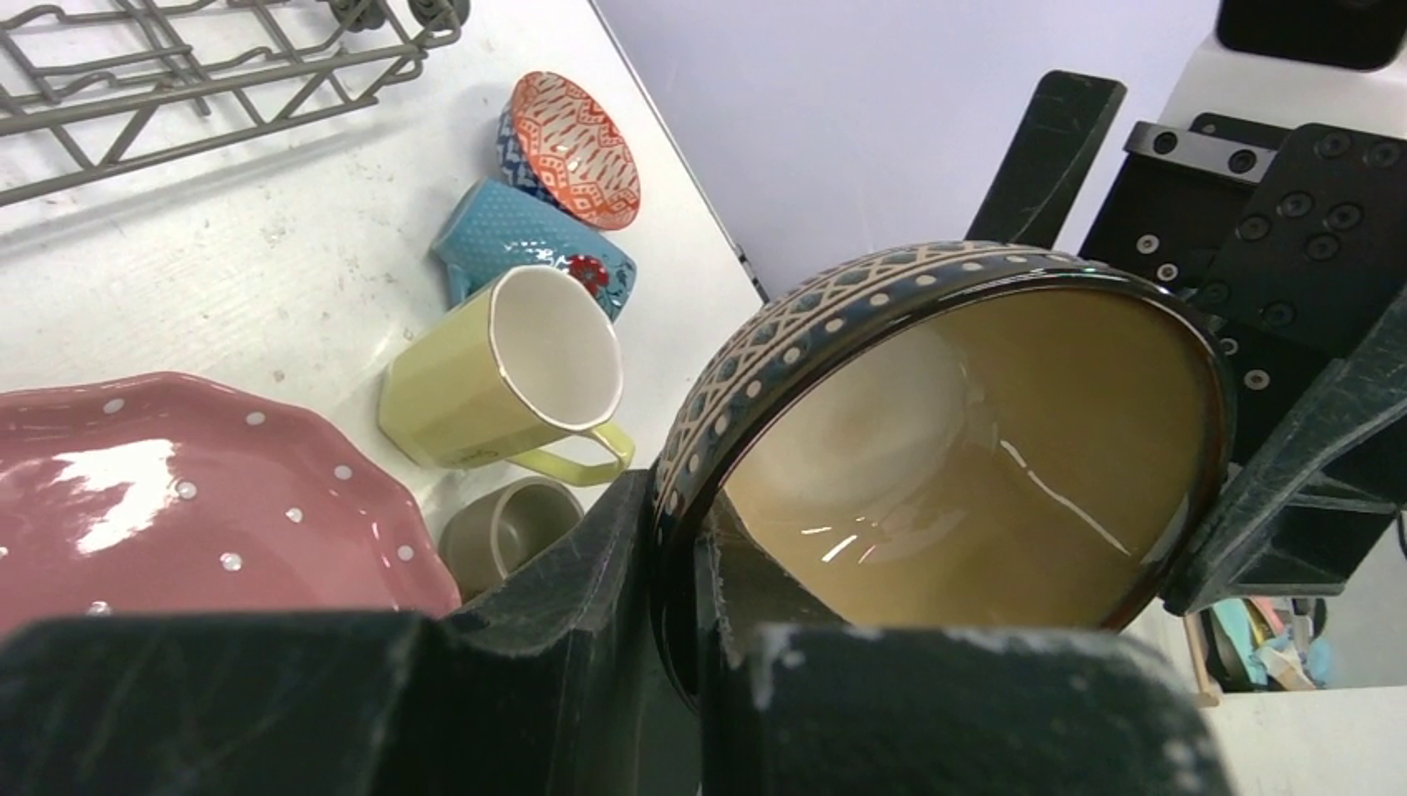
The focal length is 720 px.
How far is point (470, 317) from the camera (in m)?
0.31
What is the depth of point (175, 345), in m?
0.31
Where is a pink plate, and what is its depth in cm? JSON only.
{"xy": [193, 498], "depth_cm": 25.8}
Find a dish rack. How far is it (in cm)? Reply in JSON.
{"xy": [50, 98], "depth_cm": 29.0}
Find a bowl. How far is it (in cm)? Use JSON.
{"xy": [954, 422], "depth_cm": 15.9}
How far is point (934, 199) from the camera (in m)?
0.73
